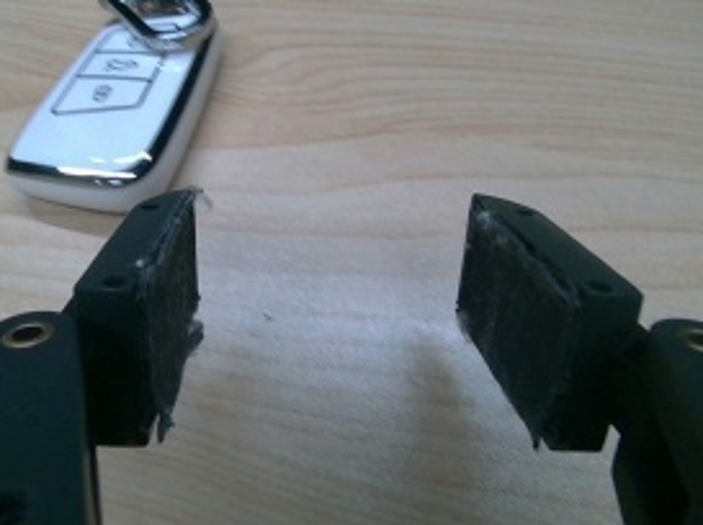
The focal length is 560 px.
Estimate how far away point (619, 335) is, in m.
0.069
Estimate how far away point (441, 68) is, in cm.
16.5
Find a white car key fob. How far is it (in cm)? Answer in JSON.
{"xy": [99, 150], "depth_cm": 13.2}
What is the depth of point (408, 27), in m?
0.176
